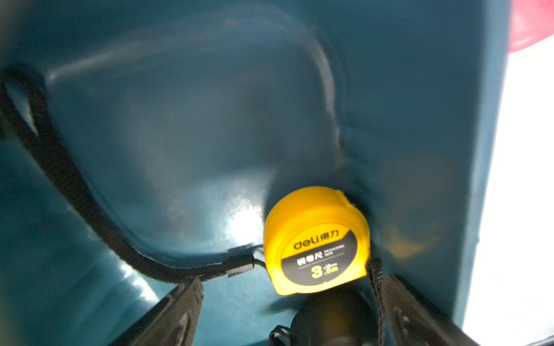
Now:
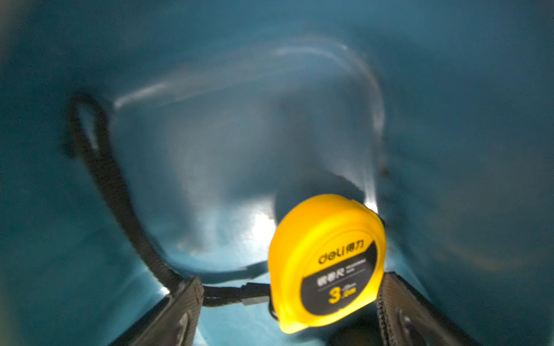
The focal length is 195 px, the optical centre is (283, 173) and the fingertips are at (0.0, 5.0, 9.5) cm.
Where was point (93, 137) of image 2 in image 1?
[30, 119]
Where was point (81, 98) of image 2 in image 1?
[9, 76]
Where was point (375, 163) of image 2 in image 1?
[331, 136]
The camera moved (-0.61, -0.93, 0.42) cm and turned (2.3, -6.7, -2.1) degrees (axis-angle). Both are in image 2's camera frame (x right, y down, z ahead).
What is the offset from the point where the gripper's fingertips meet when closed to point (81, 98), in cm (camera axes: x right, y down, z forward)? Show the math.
In image 1: (9, 76)
Lens distortion: small
Corrected for the turn = (9, 76) rotated by (-2.3, 6.7, 2.1) degrees = (74, 90)
Parallax in y = 90 − 98 = -8 px, too small to triangulate
Depth by eye ≈ 7.9 cm
Right of the camera ≈ -8.3 cm
Down from the camera ≈ -2.8 cm
From the fingertips = (right, down, depth) − fingertips = (-8.3, -2.8, 7.9) − (0.0, 5.0, 9.5) = (-8.3, -7.8, -1.6) cm
Between the fingers? no
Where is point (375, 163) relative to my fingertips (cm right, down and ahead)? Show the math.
In image 1: (331, 136)
Lens distortion: small, but non-square pixels can throw off triangulation
Depth by eye ≈ 9.5 cm
Right of the camera = (x − centre x) × depth ÷ focal length = (375 − 283) × 9.5 ÷ 195 = 4.5 cm
Down from the camera = (y − centre y) × depth ÷ focal length = (163 − 173) × 9.5 ÷ 195 = -0.5 cm
From the fingertips = (right, down, depth) − fingertips = (4.5, -0.5, 9.5) − (0.0, 5.0, 9.5) = (4.5, -5.5, 0.0) cm
Between the fingers? no
